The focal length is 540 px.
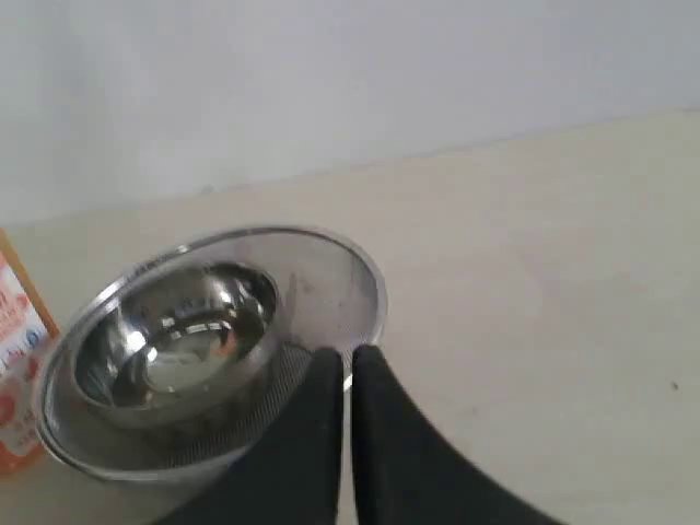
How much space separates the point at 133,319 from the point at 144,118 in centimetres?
34.1

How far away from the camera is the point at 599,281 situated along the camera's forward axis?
1.383 ft

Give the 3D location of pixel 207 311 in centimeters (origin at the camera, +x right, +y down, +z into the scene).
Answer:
(-10.6, 5.4, 40.7)

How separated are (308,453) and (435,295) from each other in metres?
0.377

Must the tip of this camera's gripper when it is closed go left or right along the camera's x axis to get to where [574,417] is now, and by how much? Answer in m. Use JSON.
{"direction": "right", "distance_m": 0.136}

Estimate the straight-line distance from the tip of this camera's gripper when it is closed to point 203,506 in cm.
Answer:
6.0

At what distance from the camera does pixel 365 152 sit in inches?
26.81

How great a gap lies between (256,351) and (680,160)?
0.482 meters

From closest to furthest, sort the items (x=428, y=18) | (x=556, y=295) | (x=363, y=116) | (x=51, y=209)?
(x=556, y=295) → (x=428, y=18) → (x=363, y=116) → (x=51, y=209)

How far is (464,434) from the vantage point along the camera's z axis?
1.077 ft

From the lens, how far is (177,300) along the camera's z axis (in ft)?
1.341

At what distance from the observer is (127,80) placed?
628 mm

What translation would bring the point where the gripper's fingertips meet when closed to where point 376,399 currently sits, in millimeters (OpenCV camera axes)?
(5, -5, -29)

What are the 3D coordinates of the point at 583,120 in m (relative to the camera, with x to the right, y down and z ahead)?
(0.286, -0.145, 0.661)

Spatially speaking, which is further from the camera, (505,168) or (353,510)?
(505,168)

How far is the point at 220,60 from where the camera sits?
0.616m

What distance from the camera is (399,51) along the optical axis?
0.612 m

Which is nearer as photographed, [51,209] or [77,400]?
[77,400]

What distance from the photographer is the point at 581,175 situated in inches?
22.31

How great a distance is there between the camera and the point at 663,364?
34.5cm

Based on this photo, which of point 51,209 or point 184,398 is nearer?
point 184,398

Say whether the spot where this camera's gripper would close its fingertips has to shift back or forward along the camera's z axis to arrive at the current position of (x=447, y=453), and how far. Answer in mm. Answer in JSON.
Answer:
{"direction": "back", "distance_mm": 44}

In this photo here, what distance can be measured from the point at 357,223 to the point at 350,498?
1.537 ft

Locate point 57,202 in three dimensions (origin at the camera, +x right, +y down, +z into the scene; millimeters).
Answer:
(-384, -49, 718)

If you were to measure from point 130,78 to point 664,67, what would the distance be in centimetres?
61.5

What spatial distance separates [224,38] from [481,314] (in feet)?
1.359

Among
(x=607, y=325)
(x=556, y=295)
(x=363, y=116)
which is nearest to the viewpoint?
(x=607, y=325)
